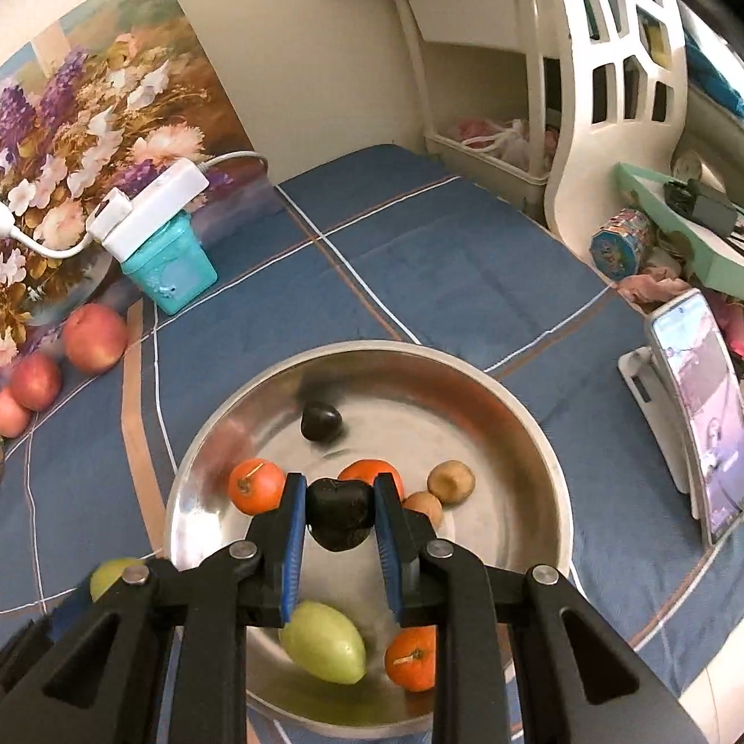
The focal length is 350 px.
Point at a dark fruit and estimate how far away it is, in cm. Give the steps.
Position in the image: (323, 422)
Opposite edges: (300, 422), (341, 422)
Span in the image = 341 - 300 = 41 px
True span ≈ 2.6 cm
Distance = focal length × true span / span in the image = 350 × 2.6 / 41 = 22.2 cm
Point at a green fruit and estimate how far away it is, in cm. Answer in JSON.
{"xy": [319, 639], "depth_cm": 14.0}
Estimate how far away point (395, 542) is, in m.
0.082
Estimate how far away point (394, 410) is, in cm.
22.0
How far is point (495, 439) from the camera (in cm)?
18.3
